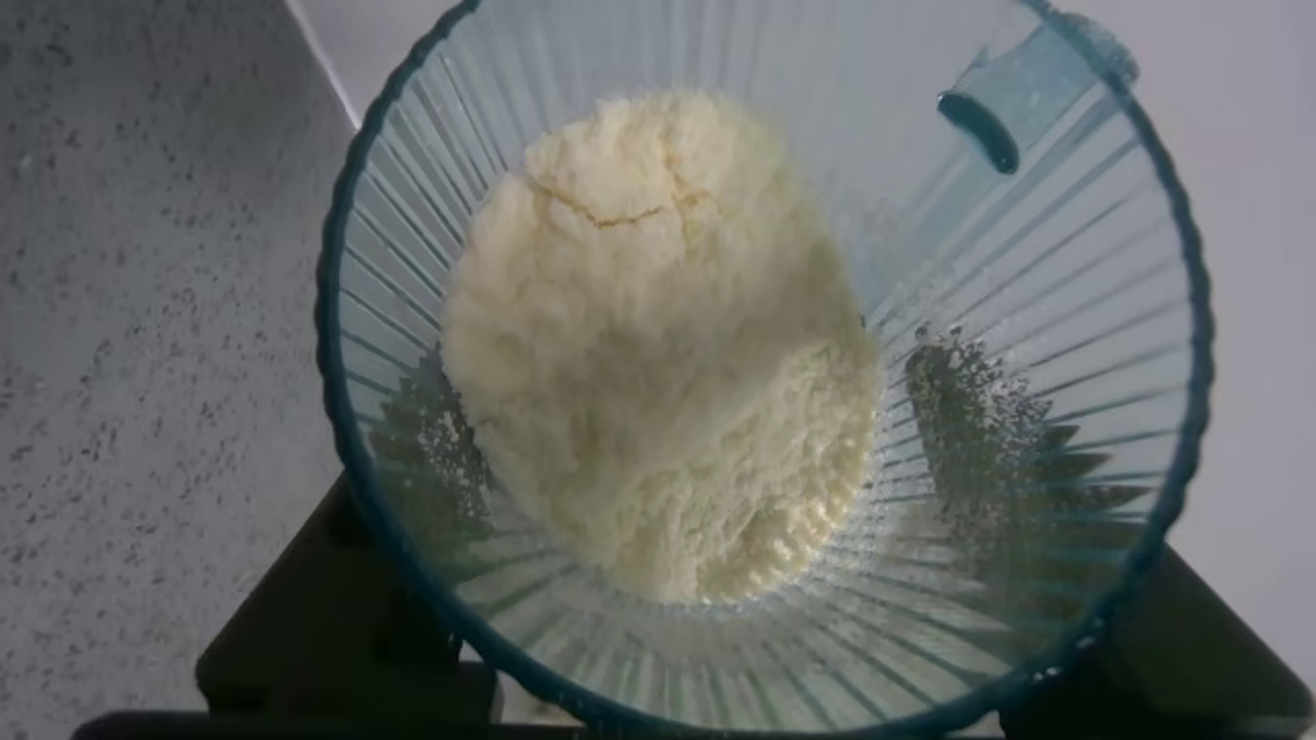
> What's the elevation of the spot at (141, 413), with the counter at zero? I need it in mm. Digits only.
0
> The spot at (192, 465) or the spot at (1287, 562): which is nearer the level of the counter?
spot at (192, 465)
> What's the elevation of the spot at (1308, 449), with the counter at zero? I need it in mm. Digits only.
459
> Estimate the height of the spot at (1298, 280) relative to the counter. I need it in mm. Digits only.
398
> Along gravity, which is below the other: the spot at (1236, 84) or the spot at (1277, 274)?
spot at (1236, 84)
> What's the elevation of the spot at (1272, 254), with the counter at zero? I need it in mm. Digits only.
383
